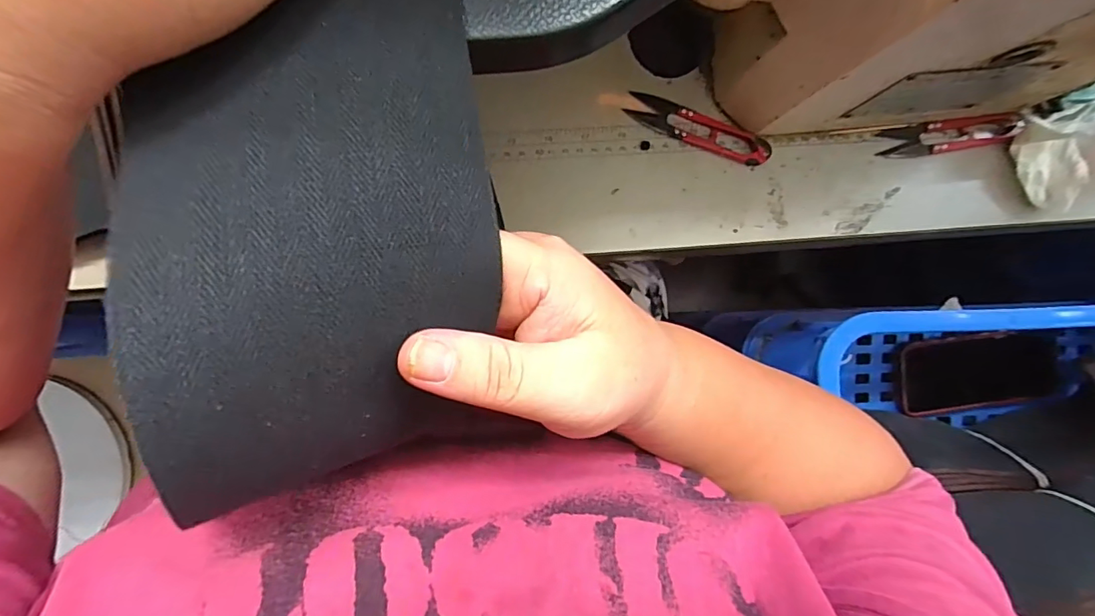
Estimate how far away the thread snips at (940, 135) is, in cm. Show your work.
Opposite edges: (878, 152), (1018, 132)
True size ≈ 10.0 cm
Size in pixels = √((1018 − 878)² + (152 − 132)²) = 141 px
Focal length ≈ 510 px
Depth = focal length × true size ÷ size in pixels = 510 × 10.0 ÷ 141 = 36.2 cm
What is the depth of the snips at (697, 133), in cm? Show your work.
Opposite edges: (630, 95), (772, 153)
True size ≈ 10.6 cm
Size in pixels = √((772 − 630)² + (153 − 95)²) = 153 px
Depth = focal length × true size ÷ size in pixels = 510 × 10.6 ÷ 153 = 35.3 cm
